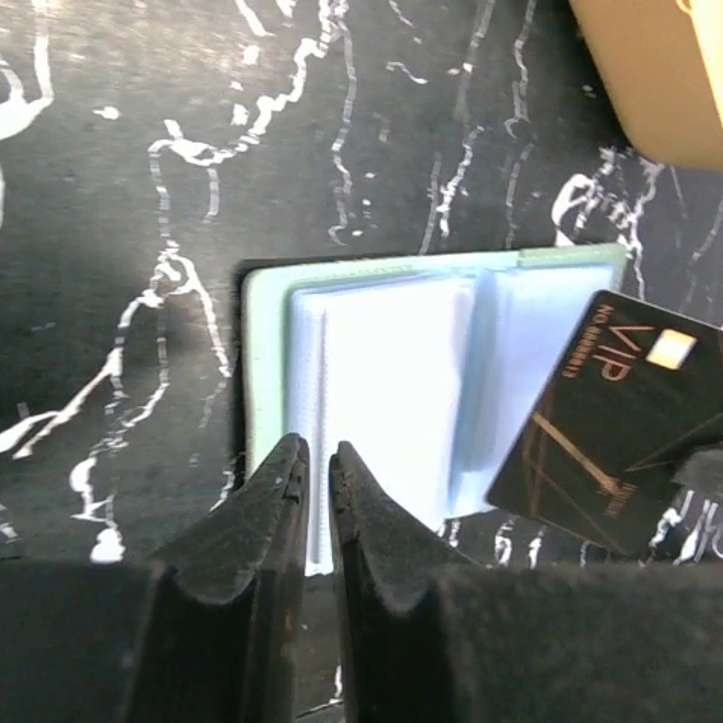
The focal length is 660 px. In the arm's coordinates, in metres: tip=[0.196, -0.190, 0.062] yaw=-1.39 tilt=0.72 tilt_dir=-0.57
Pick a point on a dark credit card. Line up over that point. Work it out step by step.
Dark credit card: at (625, 417)
Spot straight below the gripper: (230, 378)
Error right in the picture ≈ 0.102 m
Error up in the picture ≈ -0.014 m
Picture right, in the arm's axes = (cos(yaw), sin(yaw)) = (cos(-1.39), sin(-1.39)) = (0.180, -0.984)
Picture up, in the arm's axes = (-sin(yaw), cos(yaw)) = (0.984, 0.180)
Move = error right × picture right + error up × picture up = 0.102 × (0.180, -0.984) + (-0.014) × (0.984, 0.180) = (0.005, -0.103) m
Target = tip + move = (0.196, -0.190) + (0.005, -0.103) = (0.201, -0.293) m
Distance to move = √(0.005² + (-0.103)²) = 0.103 m
Lined up before the move (within 0.02 m)? 0.103 ≥ 0.02, so no
